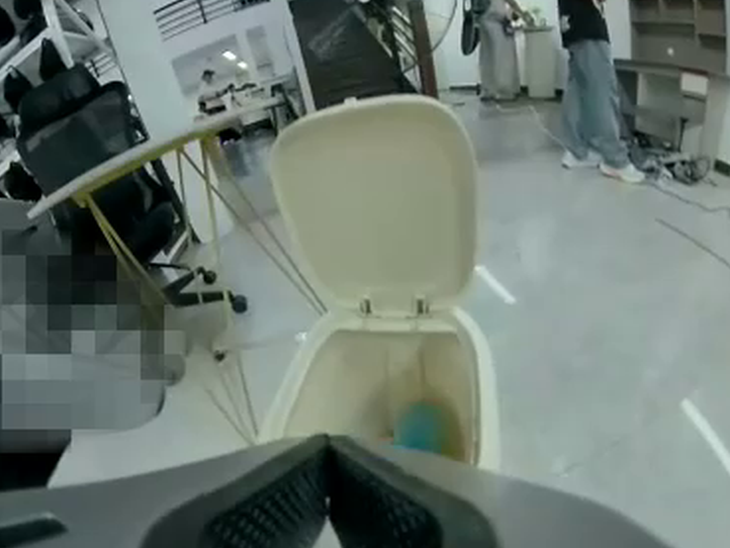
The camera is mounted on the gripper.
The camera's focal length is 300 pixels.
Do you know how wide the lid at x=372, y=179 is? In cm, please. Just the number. 18.6
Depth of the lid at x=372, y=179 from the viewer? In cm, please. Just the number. 25.7
